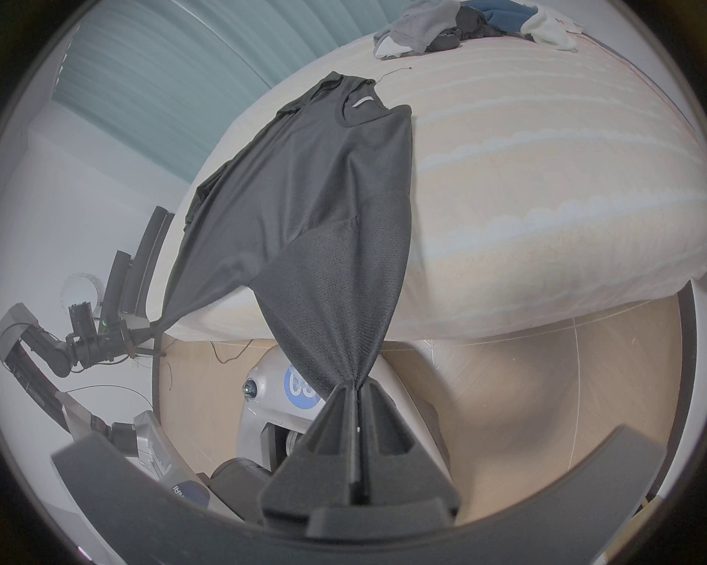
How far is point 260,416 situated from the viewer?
1.127ft

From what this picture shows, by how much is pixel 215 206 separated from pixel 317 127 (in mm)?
276

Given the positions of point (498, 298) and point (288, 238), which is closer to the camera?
point (498, 298)

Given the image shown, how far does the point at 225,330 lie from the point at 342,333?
27.6 centimetres

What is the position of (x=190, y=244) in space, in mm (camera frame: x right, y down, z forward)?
(-367, -88, 343)

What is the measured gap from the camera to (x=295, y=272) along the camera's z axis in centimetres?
15.1

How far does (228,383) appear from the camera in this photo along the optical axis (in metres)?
0.795

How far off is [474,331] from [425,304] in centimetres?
6.8

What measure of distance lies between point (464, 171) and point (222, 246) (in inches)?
12.20

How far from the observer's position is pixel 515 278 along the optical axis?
10.6 cm

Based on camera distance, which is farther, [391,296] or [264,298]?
[264,298]

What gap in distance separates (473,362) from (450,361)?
0.060 m

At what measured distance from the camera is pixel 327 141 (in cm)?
21.2

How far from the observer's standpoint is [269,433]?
1.083ft

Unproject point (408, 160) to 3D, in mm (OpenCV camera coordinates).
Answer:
(48, -106, 143)

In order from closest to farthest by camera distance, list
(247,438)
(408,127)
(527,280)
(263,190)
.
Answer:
(527,280) < (408,127) < (263,190) < (247,438)

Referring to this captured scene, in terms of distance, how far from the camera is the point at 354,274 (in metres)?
0.126

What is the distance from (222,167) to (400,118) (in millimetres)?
490

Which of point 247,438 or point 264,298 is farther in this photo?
point 247,438

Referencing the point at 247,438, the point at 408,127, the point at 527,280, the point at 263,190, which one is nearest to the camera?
the point at 527,280

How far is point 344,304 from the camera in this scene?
0.120 m

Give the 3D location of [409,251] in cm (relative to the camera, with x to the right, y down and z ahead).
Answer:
(3.9, -2.2, 13.0)

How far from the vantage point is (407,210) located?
12.6cm
